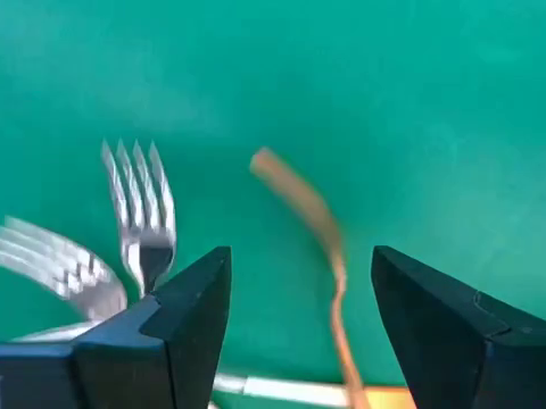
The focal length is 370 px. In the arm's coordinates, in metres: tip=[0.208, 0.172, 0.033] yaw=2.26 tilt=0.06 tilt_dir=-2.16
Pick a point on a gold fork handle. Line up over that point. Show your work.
Gold fork handle: pixel (305, 216)
Going straight down, the gripper lands at: (304, 226)
Offset right in the image ~ 0.000 m
Offset up in the image ~ 0.004 m
Image right, in the arm's axes = (cos(yaw), sin(yaw)) = (cos(2.26), sin(2.26)) = (-0.636, 0.772)
Image up, in the arm's axes = (-sin(yaw), cos(yaw)) = (-0.772, -0.636)
Move = offset right * image right + offset up * image up = 0.000 * (-0.636, 0.772) + 0.004 * (-0.772, -0.636) = (-0.003, -0.003) m
Goal = tip + move = (0.208, 0.172) + (-0.003, -0.003) = (0.205, 0.169) m
Distance to move = sqrt((-0.003)**2 + (-0.003)**2) = 0.004 m
Lined up before the move (within 0.02 m)? 0.004 < 0.02, so yes
